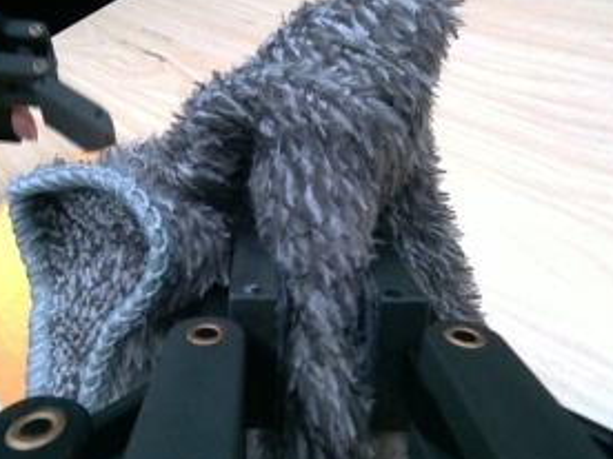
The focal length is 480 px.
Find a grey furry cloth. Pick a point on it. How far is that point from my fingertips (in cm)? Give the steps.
Where the fingertips would meet: at (297, 249), depth ≈ 11.2 cm
Grey furry cloth: at (294, 156), depth ≈ 8.2 cm
Forward = object depth - fingertip depth = 8.2 - 11.2 = -3.0 cm
Right of the fingertips ≈ -0.3 cm
Down from the fingertips ≈ -1.8 cm
Distance = √(forward² + right² + down²) = √((-3.0)² + (-0.3)² + (-1.8)²) = 3.5 cm
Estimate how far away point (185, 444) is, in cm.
5.0
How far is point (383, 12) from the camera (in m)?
0.087
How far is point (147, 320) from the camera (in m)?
0.087
